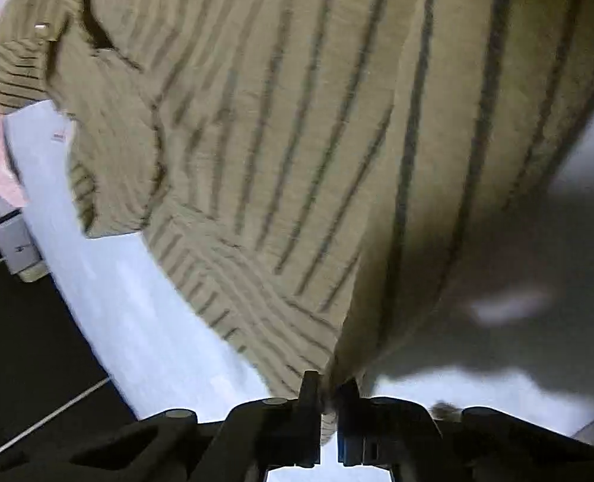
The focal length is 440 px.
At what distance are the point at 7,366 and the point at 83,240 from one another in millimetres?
1854

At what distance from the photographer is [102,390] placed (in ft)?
6.455

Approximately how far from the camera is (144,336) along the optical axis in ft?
1.585

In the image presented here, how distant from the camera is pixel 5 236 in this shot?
60.46 inches

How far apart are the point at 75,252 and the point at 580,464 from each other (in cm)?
72.5

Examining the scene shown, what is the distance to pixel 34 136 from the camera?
22.80 inches

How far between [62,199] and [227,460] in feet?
1.951

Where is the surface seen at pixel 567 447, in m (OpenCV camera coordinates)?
(0.053, 0.040, 0.069)

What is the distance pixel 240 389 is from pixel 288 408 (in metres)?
0.198

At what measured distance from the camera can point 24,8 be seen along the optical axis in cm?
25.2

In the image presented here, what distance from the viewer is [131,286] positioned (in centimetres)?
41.3

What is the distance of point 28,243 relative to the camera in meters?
1.689

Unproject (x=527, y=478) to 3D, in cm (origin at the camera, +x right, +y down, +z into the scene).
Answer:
(3.8, 3.9, 5.9)

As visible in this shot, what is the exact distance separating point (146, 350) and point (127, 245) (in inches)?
8.18

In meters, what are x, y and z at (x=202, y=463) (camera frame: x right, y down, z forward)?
(-0.018, 0.040, 0.072)

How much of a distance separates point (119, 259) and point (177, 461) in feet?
1.184

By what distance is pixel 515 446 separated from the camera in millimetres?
71

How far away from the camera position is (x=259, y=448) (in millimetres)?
84
